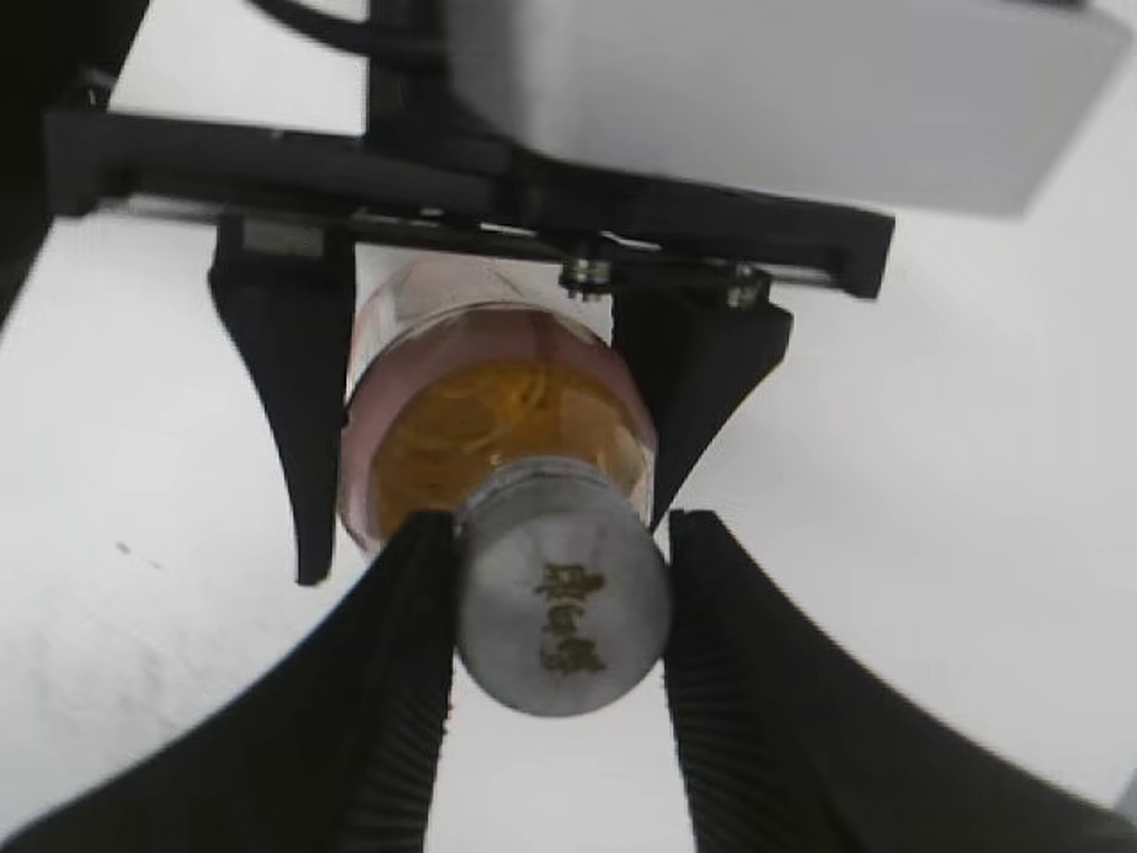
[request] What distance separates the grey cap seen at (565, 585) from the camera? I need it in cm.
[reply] 10.4 cm
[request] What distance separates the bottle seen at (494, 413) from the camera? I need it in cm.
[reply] 14.3 cm
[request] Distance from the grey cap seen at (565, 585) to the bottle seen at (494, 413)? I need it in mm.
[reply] 46 mm
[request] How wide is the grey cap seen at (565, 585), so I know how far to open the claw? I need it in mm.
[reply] 25 mm
